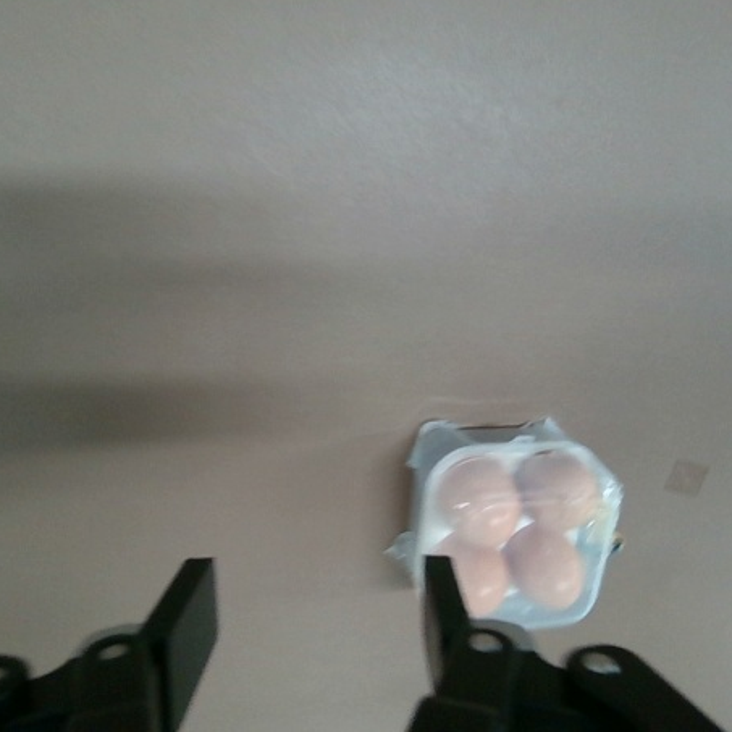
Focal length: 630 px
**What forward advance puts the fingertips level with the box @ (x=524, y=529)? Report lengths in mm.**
184

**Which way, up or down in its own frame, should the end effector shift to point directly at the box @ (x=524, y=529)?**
down

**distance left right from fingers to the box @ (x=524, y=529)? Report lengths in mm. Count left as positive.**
-103

